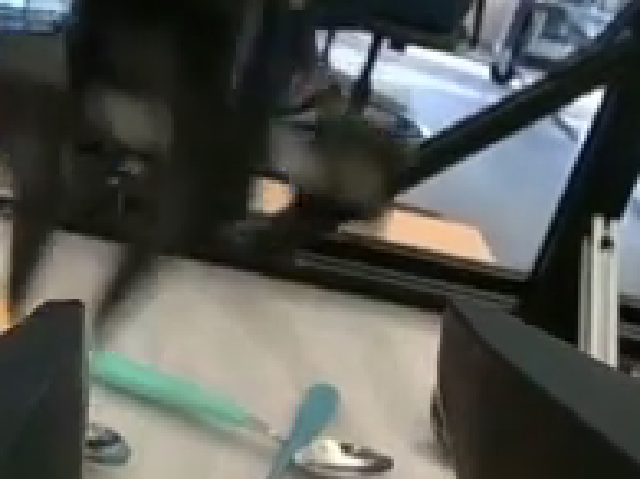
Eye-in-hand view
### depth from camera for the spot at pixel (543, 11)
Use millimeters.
Roughly 4513 millimeters from the viewpoint.

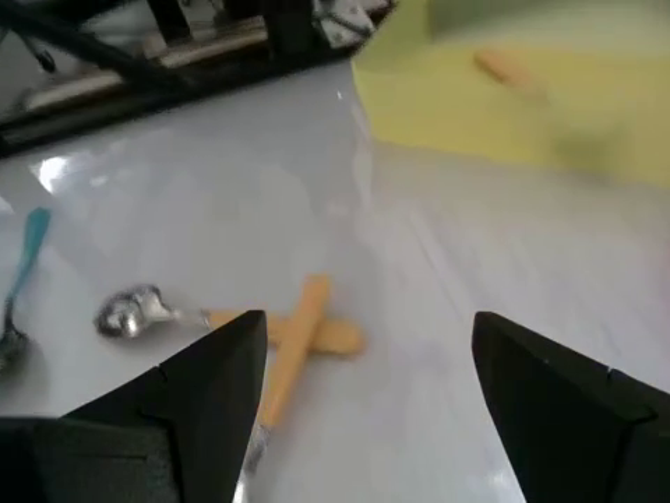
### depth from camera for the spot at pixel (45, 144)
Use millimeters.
Roughly 493 millimeters from the viewpoint.

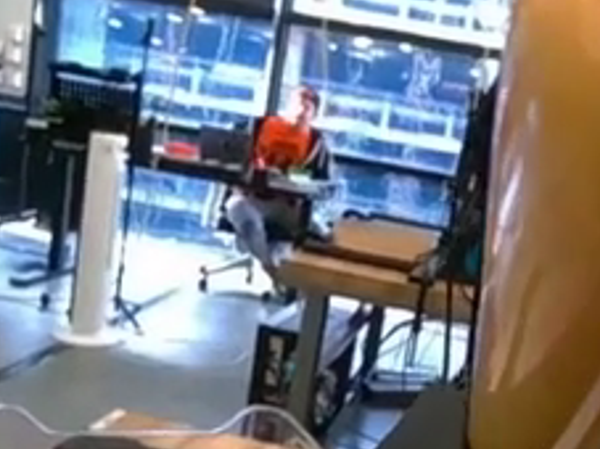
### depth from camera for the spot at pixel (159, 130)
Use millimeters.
Roughly 4107 millimeters from the viewpoint.

